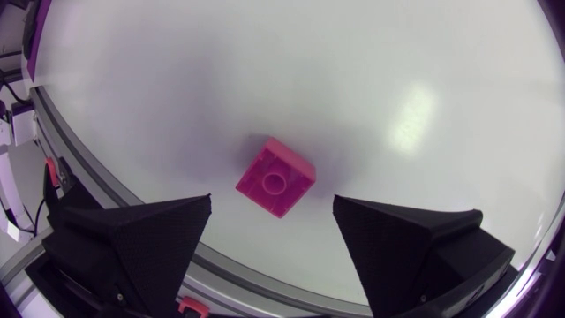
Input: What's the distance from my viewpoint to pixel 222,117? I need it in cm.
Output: 12.4 centimeters.
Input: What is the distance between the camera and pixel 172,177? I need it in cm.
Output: 14.6 centimeters.
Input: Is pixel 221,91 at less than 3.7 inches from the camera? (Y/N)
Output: N.
